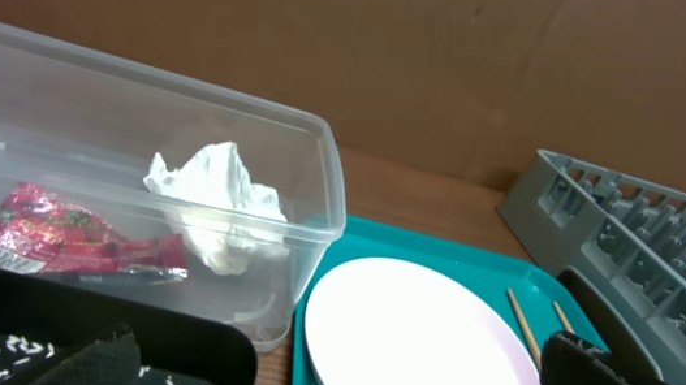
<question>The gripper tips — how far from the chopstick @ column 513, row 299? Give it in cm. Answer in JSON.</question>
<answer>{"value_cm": 38.6}</answer>
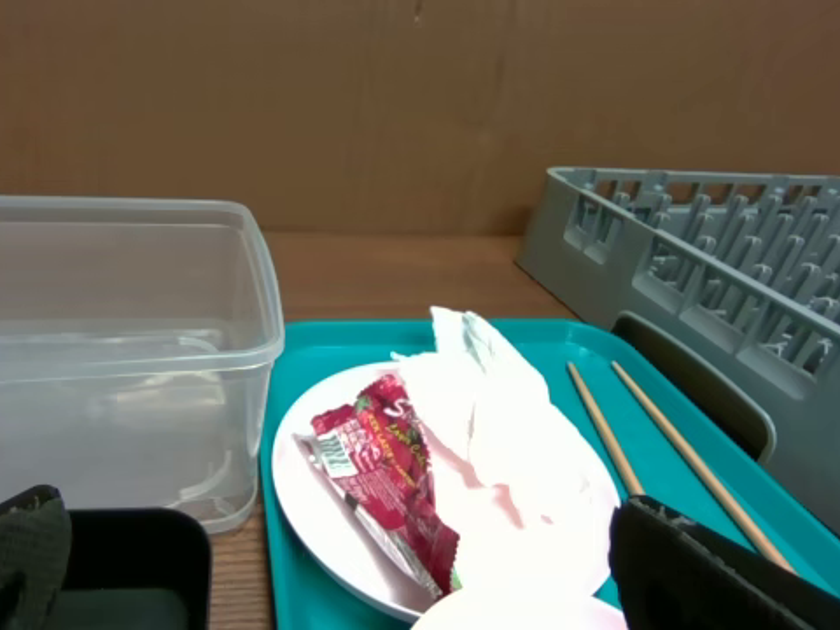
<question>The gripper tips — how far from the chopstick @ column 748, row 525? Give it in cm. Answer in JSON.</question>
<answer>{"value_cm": 32.7}</answer>
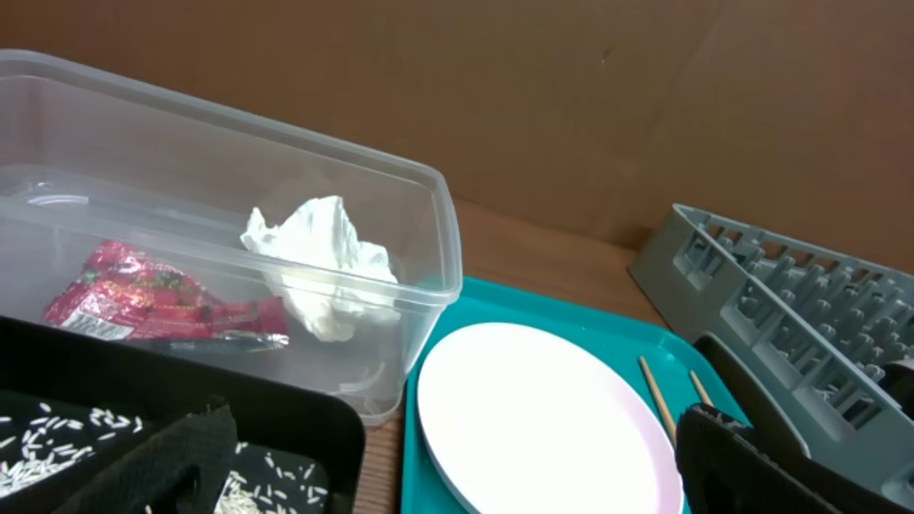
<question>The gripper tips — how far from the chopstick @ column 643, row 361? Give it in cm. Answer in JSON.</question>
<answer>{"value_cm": 39.2}</answer>
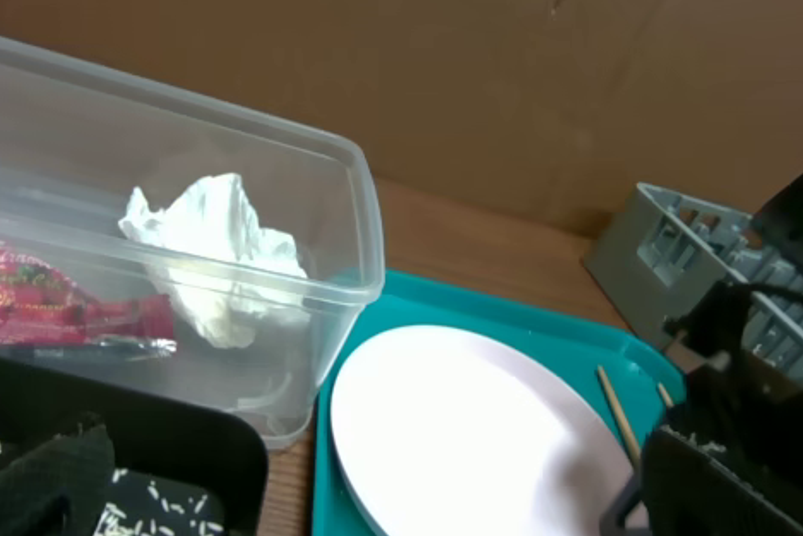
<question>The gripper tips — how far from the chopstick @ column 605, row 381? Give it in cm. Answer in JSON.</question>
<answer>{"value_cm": 38.7}</answer>
